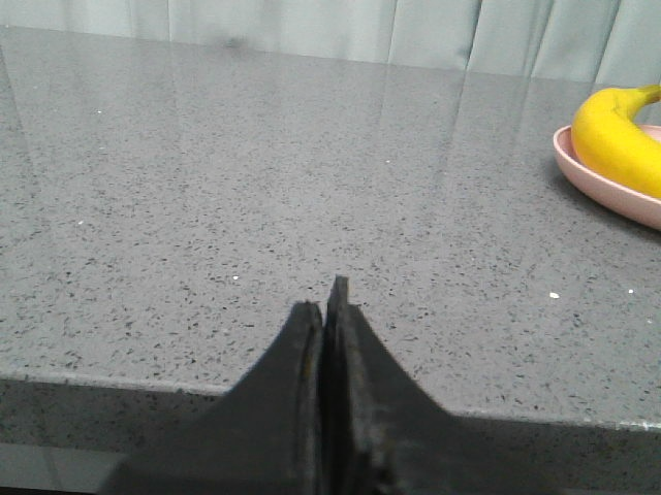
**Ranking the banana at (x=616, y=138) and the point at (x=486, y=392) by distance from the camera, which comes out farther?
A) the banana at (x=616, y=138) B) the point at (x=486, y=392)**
A

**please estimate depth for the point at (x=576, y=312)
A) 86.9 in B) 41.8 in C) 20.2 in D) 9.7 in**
D

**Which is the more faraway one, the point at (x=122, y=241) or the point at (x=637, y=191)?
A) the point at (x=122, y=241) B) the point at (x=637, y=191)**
B

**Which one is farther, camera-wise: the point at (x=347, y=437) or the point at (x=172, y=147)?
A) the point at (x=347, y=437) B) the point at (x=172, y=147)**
B

